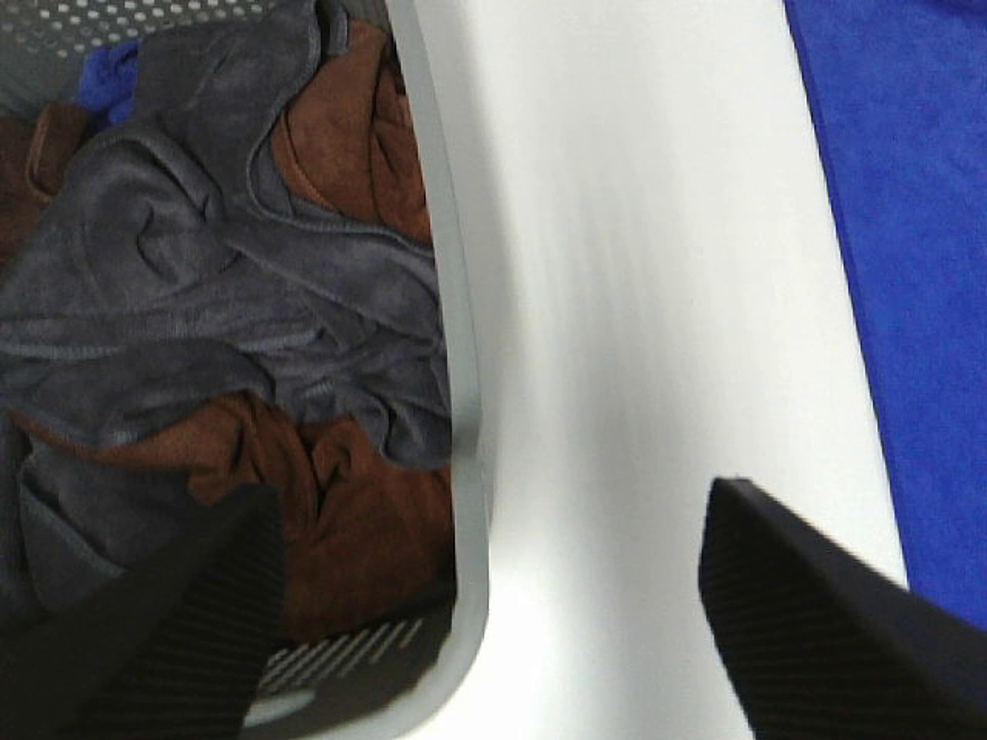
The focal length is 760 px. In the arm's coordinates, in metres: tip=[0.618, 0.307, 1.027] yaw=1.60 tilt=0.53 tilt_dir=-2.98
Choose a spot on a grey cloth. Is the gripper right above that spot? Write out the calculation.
Grey cloth: at (173, 284)
Spot straight below the gripper: (519, 485)
Error right in the picture ≈ -0.172 m
Error up in the picture ≈ 0.098 m
Picture right, in the arm's axes = (cos(yaw), sin(yaw)) = (cos(1.60), sin(1.60)) = (-0.029, 1.000)
Picture up, in the arm's axes = (-sin(yaw), cos(yaw)) = (-1.000, -0.029)
Move = error right × picture right + error up × picture up = -0.172 × (-0.029, 1.000) + 0.098 × (-1.000, -0.029) = (-0.093, -0.175) m
Goal = tip + move = (0.618, 0.307) + (-0.093, -0.175) = (0.525, 0.132) m
Length of the move = √((-0.093)² + (-0.175)²) = 0.198 m
Lined up (within 0.02 m)? 0.198 ≥ 0.02, so no
